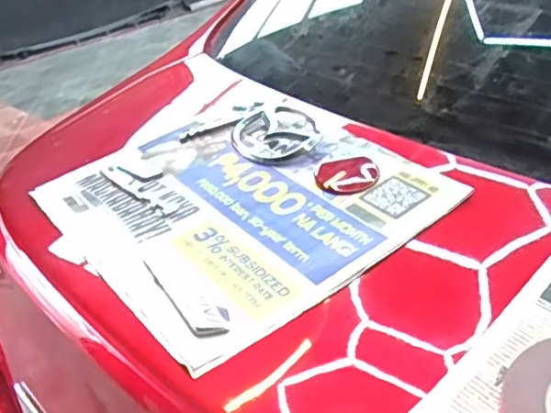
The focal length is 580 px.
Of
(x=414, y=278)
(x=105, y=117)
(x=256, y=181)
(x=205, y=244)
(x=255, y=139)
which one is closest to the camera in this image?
(x=414, y=278)

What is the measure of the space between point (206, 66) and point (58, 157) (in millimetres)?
254

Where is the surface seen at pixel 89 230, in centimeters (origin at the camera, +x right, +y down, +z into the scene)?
(-16.4, 2.1, 51.2)

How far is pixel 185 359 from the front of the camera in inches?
14.60

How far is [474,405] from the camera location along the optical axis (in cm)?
33.3

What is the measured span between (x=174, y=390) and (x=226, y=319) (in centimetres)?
6.2

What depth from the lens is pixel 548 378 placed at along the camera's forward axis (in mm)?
330

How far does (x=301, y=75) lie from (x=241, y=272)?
1.164ft

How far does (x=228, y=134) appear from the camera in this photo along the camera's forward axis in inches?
24.74

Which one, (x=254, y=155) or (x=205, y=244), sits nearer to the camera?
(x=205, y=244)

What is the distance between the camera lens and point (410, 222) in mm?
473

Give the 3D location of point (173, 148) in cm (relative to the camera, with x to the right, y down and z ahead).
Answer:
(-11.0, -6.3, 62.4)

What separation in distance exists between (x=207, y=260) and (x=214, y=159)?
0.538 ft

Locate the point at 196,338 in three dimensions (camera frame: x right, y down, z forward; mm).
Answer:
(-52, 88, 387)

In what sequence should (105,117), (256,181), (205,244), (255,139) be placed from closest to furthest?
(205,244)
(256,181)
(255,139)
(105,117)

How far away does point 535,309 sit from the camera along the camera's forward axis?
1.269 feet

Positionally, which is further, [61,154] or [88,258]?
[61,154]

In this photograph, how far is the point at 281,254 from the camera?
1.504ft

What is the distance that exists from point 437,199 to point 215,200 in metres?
0.197

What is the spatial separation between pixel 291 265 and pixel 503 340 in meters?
0.157

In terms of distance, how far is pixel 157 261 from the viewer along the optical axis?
0.468 meters

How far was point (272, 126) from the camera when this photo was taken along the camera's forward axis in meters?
0.622
